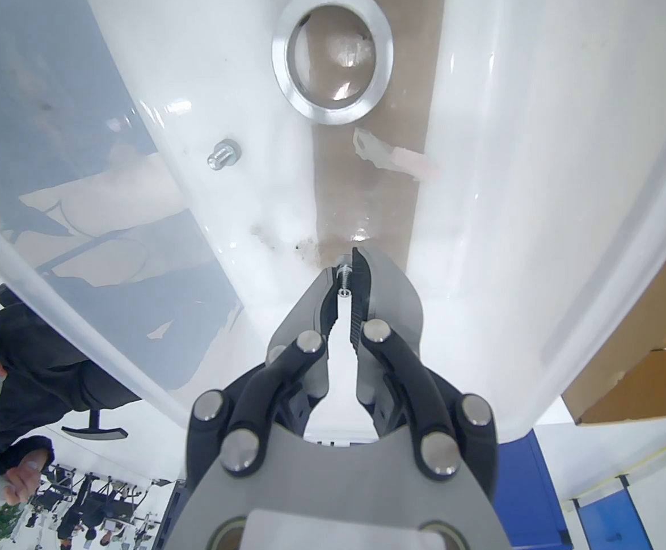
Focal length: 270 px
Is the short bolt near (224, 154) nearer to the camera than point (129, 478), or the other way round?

The short bolt near (224, 154).

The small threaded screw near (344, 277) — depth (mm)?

Roughly 125 mm.

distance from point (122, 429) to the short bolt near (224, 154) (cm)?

Roughly 118.6 cm.

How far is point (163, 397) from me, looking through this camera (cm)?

Roughly 14.6 cm.

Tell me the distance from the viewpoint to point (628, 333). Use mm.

Roughly 167 mm.

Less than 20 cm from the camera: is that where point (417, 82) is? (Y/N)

Y.

